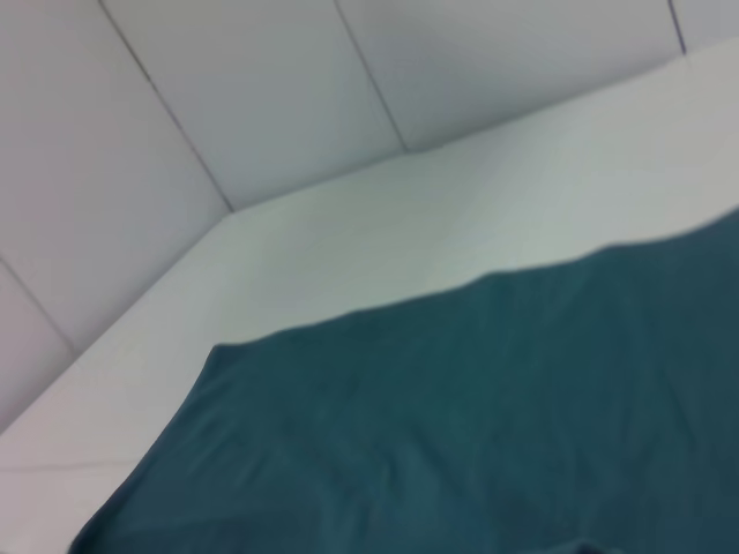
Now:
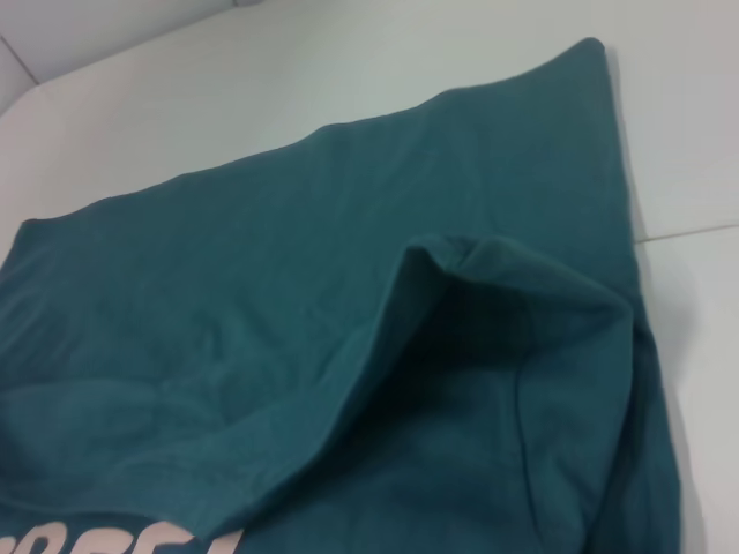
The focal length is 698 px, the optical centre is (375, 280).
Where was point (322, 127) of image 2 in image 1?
[485, 273]
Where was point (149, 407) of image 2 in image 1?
[328, 535]
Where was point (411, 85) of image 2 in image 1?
[572, 239]
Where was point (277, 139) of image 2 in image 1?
[442, 282]
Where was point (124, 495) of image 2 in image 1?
out of view
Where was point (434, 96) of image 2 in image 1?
[595, 251]
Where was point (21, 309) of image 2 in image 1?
[213, 427]
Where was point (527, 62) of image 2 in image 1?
[689, 223]
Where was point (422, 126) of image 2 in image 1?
[583, 280]
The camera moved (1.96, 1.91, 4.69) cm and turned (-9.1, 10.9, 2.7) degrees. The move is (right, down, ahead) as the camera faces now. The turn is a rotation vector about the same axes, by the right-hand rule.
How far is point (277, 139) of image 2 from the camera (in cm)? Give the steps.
Same point in image 1: (442, 282)
Lens distortion: small
Corrected for the turn = (442, 282) rotated by (9.1, -10.9, -2.7) degrees = (306, 170)
Parallax in y = 170 - 139 = 31 px
Pixels from centre = 170 - 280 = -110 px
Depth = (focal length * move down - pixels from centre * move ahead) / parallax = (698 * 1.91 - (-110) * 4.69) / 31 = (1333.18 - (-515.9)) / 31 = 1849.08 / 31 = 59.6 cm
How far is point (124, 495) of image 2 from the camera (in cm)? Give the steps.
Same point in image 1: out of view, so can't triangulate
Depth by eye ≈ 35.3 cm
